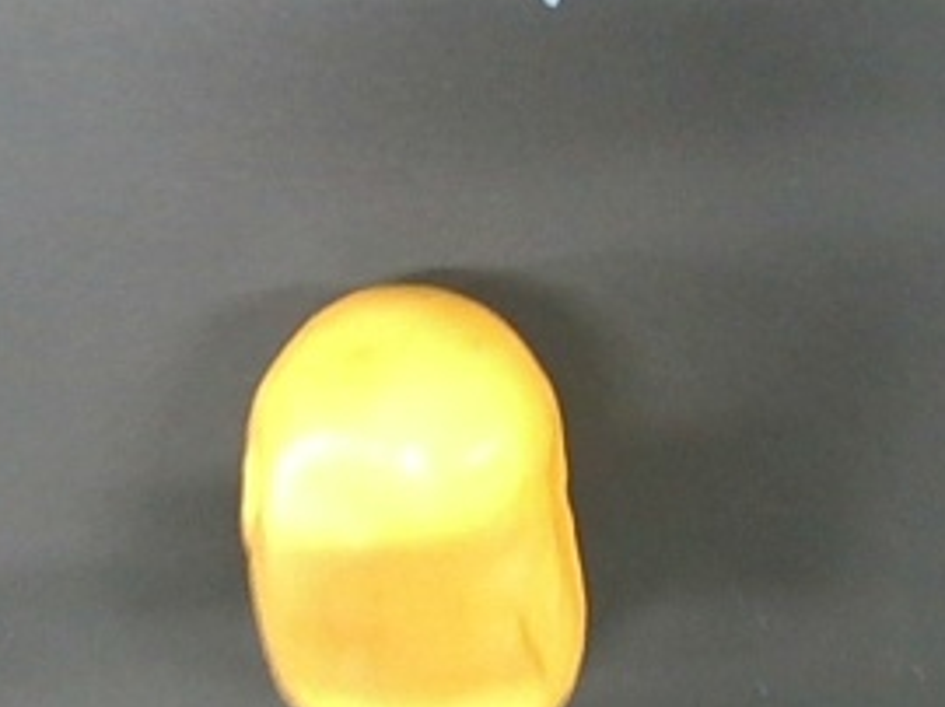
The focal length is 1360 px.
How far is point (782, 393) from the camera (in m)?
0.269
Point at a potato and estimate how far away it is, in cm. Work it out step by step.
Pixel: (411, 530)
Endpoints: (248, 559), (574, 514)
Size in the image = sqrt((574 - 248)**2 + (559 - 514)**2) = 329 px
True size ~ 5.3 cm
Distance from the camera = focal length * true size / size in the image = 1360 * 5.3 / 329 = 21.9 cm
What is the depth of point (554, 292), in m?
0.259
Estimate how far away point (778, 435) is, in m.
0.273
